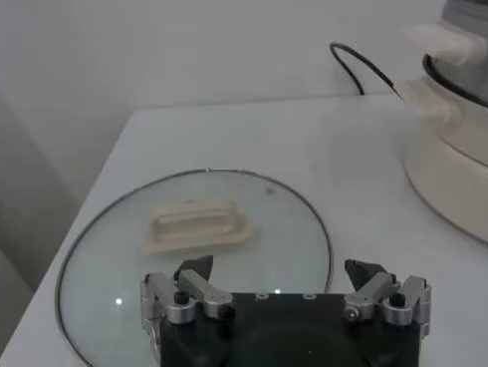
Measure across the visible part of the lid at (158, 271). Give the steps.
Real size ≈ 28.6 cm
Edge pixels: (57, 316), (309, 205)
Size in the image = √((309 − 57)² + (316 − 205)²) = 275 px
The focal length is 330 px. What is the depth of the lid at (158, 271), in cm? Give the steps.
Distance = focal length × real size / size in the image = 330 × 28.6 / 275 = 34.3 cm
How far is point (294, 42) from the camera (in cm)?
59.1
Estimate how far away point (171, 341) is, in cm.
14.1
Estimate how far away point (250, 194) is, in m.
0.425
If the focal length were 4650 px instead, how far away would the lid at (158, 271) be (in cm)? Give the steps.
Distance = focal length × real size / size in the image = 4650 × 28.6 / 275 = 483.6 cm
